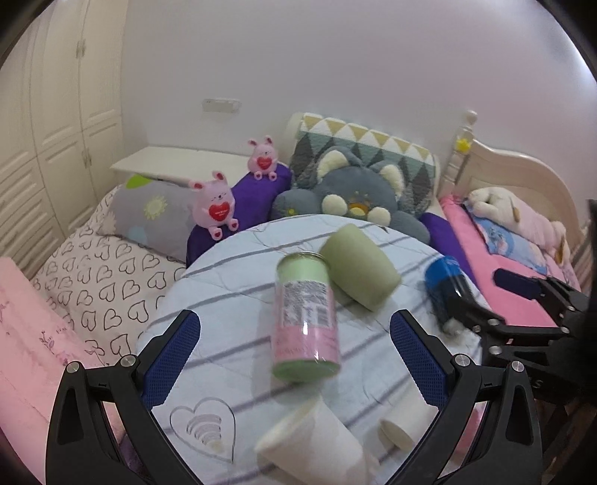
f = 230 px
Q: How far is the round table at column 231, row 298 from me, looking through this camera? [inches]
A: 10.7 in from the camera.
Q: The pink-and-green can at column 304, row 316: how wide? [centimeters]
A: The pink-and-green can at column 304, row 316: about 5.8 cm.
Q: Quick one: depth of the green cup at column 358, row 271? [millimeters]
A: 272 mm or so.
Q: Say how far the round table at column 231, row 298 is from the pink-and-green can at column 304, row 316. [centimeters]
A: About 11.3 cm apart.
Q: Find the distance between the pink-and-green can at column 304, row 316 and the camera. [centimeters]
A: Around 19.9 cm.
